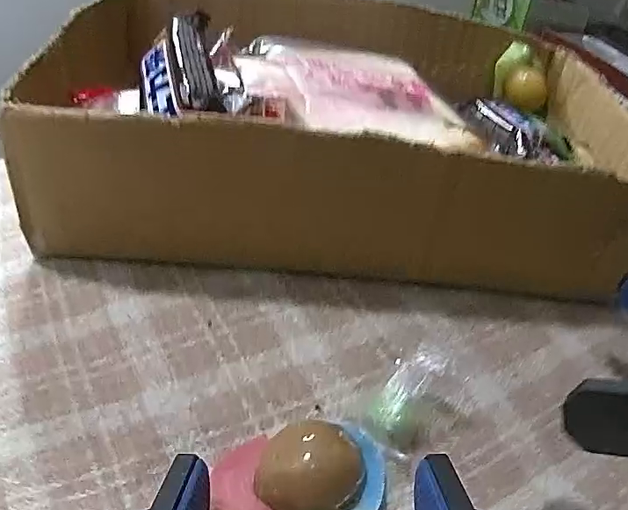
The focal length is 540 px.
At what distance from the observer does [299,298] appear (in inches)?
7.59

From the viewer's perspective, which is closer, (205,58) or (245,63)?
(205,58)

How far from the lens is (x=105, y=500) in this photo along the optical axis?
126 mm

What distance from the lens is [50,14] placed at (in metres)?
0.543

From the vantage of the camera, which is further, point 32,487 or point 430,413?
point 430,413

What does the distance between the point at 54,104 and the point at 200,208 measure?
0.088m

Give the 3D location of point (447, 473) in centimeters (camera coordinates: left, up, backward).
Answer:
(-2.8, -4.5, -10.4)

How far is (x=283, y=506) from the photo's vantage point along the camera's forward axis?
0.126 m

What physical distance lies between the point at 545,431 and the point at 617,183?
3.46 inches

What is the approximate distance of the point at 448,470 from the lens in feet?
0.348

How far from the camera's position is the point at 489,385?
0.174 meters

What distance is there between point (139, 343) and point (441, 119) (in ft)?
0.509

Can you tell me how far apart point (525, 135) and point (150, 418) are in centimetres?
22.2

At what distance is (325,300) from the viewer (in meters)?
0.193

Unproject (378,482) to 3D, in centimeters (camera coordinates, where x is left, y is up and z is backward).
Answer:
(-1.8, -6.1, -13.6)

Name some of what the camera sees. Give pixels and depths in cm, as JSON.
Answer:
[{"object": "brown egg snack", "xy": [307, 471], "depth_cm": 12.8}, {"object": "small green candy", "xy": [398, 401], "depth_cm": 15.9}, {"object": "cardboard box", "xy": [323, 202], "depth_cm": 17.3}]

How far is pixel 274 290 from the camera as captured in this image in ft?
0.635

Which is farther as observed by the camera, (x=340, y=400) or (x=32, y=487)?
(x=340, y=400)
